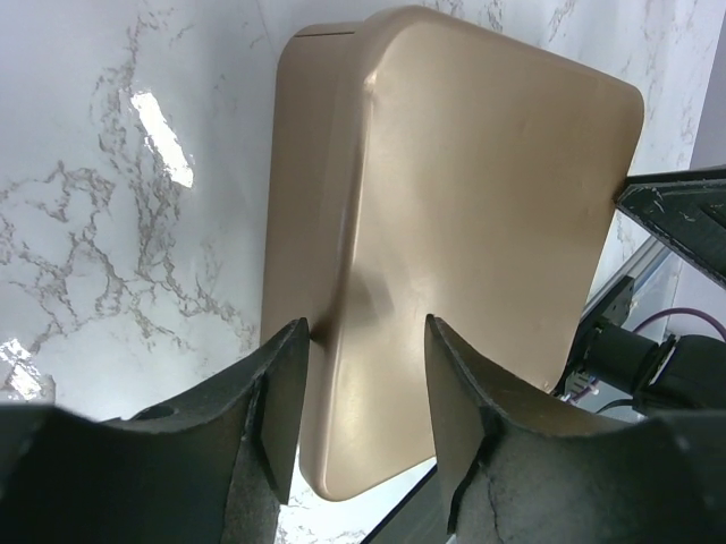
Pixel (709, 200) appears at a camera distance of 220 millimeters.
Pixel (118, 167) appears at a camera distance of 145 millimeters.
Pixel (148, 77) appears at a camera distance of 142 millimeters.
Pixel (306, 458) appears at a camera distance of 167 millimeters.
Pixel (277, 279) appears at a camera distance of 182 millimeters.
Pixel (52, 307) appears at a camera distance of 146 millimeters.
